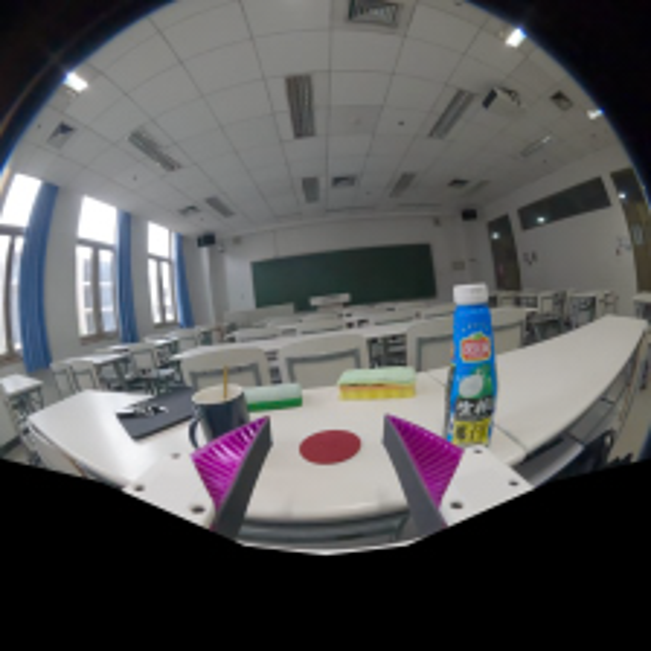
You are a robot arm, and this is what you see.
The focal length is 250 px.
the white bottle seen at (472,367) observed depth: 0.24 m
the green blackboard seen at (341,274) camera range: 5.52 m
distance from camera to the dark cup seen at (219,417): 0.29 m
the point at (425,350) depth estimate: 1.33 m
